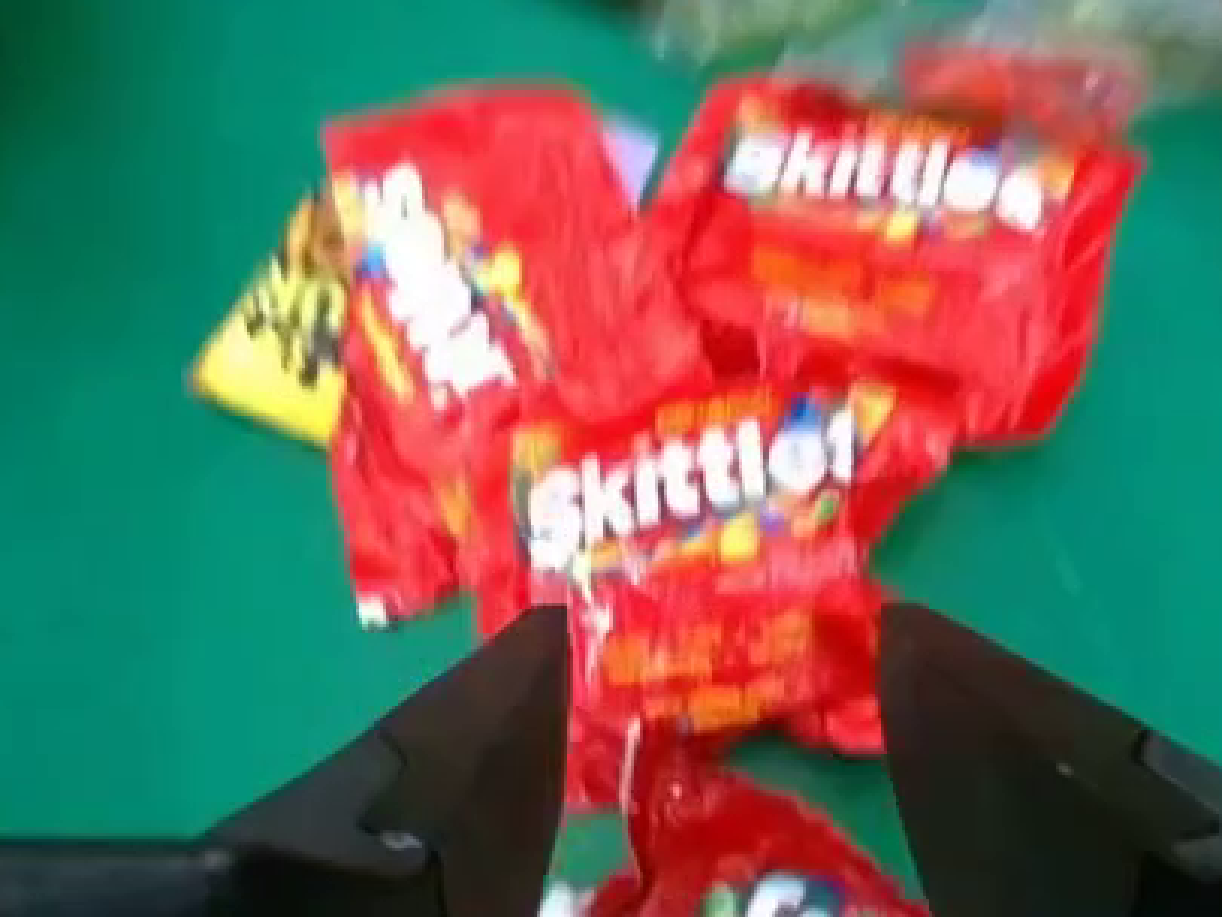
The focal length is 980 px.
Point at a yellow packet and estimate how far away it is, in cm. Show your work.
Location: (267, 372)
Endpoints: (253, 418), (341, 243)
Span in pixels = √((341 − 253)² + (418 − 243)²) = 196 px
True span ≈ 3.7 cm
Distance = focal length × true span / span in pixels = 980 × 3.7 / 196 = 18.5 cm
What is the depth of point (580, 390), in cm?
16.8
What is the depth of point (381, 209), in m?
0.174
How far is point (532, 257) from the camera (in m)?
0.173
